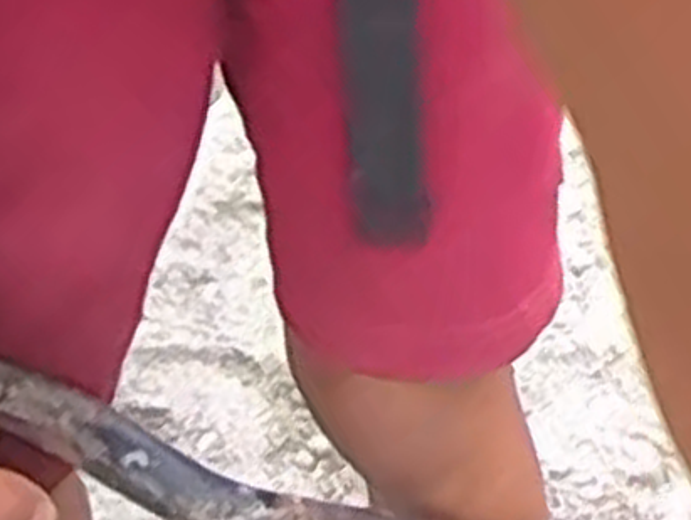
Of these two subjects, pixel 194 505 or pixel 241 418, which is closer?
pixel 194 505

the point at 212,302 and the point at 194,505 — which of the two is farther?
the point at 212,302

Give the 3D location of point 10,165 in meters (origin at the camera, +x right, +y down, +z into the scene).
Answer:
(-0.101, -0.028, 0.413)

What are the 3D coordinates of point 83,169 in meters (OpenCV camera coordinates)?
(-0.082, -0.028, 0.427)

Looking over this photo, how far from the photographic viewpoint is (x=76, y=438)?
0.467 m

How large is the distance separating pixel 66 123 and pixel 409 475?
8.61 inches

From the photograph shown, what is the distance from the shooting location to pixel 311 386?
0.554 m

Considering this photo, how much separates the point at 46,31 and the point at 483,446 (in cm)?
25.6

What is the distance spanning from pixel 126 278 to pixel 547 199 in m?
0.155

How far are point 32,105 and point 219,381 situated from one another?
0.731 metres

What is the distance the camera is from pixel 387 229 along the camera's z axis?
1.417ft

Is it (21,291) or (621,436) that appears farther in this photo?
(621,436)

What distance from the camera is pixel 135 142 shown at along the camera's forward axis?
1.426 ft

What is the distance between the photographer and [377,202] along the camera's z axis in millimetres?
429

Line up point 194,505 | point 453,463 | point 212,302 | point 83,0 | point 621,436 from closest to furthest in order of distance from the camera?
point 83,0, point 194,505, point 453,463, point 621,436, point 212,302

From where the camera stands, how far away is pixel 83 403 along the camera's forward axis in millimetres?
467

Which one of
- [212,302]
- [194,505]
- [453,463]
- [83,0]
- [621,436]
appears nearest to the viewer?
[83,0]

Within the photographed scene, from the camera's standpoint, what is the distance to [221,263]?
1296mm

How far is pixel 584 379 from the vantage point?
3.763 ft

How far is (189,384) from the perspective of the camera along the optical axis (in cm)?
111.0

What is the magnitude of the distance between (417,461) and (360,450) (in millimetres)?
28

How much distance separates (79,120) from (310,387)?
17.8cm

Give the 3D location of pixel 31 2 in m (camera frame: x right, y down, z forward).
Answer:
(-0.095, -0.078, 0.419)
